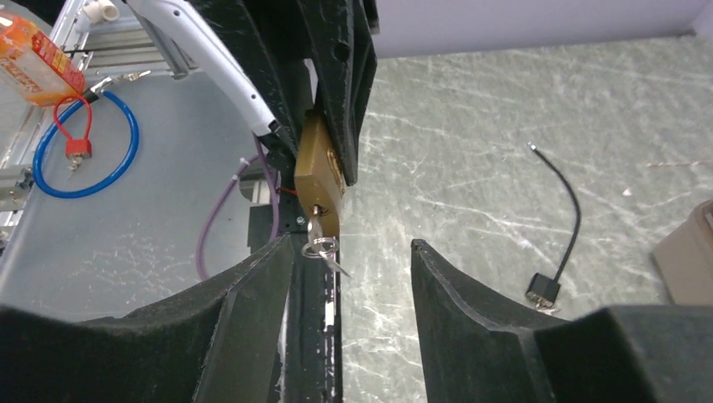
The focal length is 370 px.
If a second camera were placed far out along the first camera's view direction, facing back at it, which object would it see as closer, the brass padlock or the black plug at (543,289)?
The black plug.
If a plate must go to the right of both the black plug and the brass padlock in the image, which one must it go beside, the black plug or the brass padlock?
The black plug.
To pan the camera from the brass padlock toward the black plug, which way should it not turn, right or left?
Left.
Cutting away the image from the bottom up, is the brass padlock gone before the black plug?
No.
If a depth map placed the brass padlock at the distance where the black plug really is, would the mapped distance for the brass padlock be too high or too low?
Too high.
